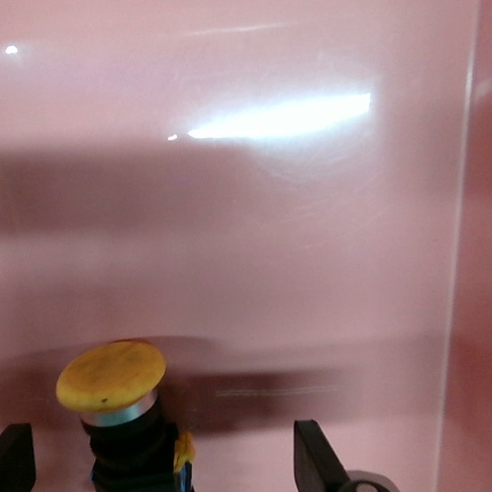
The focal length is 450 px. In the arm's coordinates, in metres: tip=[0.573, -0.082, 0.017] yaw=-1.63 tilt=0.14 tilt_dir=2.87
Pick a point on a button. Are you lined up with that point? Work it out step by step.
Button: pixel (130, 448)
Going straight down, the gripper lands at: (166, 432)
Offset right in the image ≈ -0.012 m
Offset up in the image ≈ 0.000 m
Image right, in the arm's axes = (cos(yaw), sin(yaw)) = (cos(-1.63), sin(-1.63)) = (-0.059, -0.998)
Image up, in the arm's axes = (-sin(yaw), cos(yaw)) = (0.998, -0.059)
Move = offset right × image right + offset up × image up = -0.012 × (-0.059, -0.998) + 0.000 × (0.998, -0.059) = (0.001, 0.012) m
New position = tip + move = (0.573, -0.082) + (0.001, 0.012) = (0.574, -0.070) m
Distance to move = √(0.001² + 0.012²) = 0.012 m
Lined up (within 0.02 m)? 0.012 < 0.02, so yes
